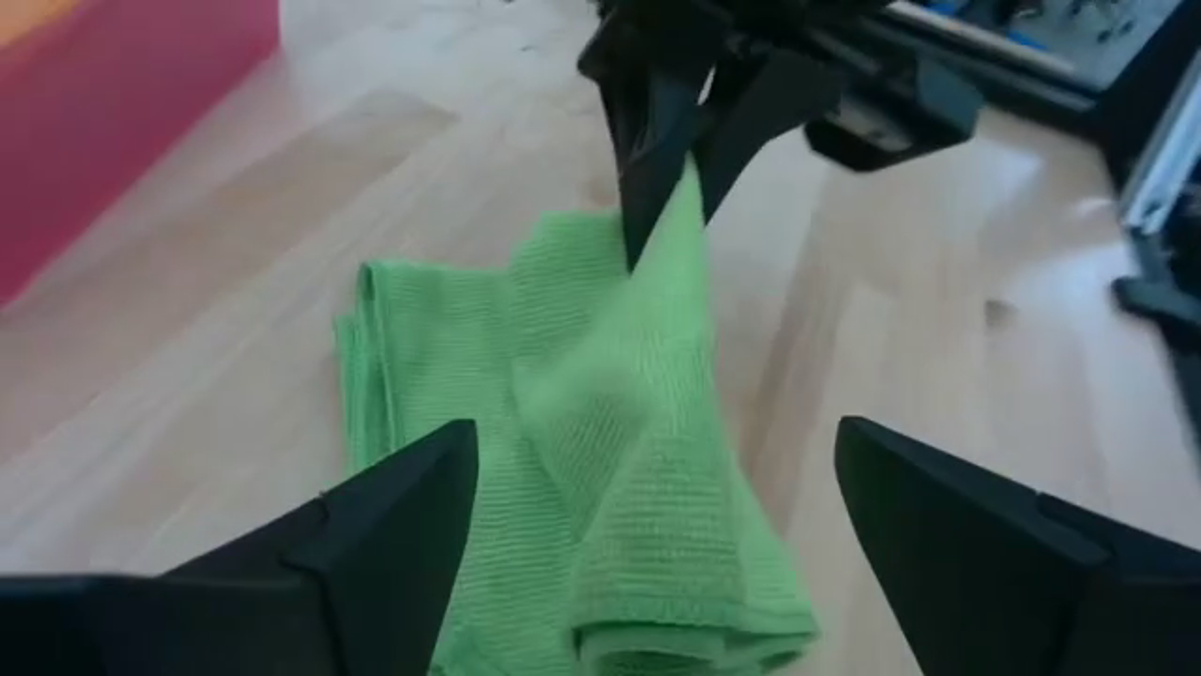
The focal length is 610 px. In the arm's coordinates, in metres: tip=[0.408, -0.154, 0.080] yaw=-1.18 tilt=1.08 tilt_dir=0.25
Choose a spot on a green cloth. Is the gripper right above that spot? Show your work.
Green cloth: pixel (627, 573)
Where the gripper would land: (607, 537)
Offset right in the image ~ 0.005 m
Offset up in the image ~ -0.007 m
Image right, in the arm's axes = (cos(yaw), sin(yaw)) = (cos(-1.18), sin(-1.18)) = (0.381, -0.925)
Image up, in the arm's axes = (-sin(yaw), cos(yaw)) = (0.925, 0.381)
Move = offset right * image right + offset up * image up = 0.005 * (0.381, -0.925) + (-0.007) * (0.925, 0.381) = (-0.005, -0.007) m
Goal = tip + move = (0.408, -0.154) + (-0.005, -0.007) = (0.403, -0.161) m
Distance to move = sqrt((-0.005)**2 + (-0.007)**2) = 0.009 m
Lined up (within 0.02 m)? 0.009 < 0.02, so yes
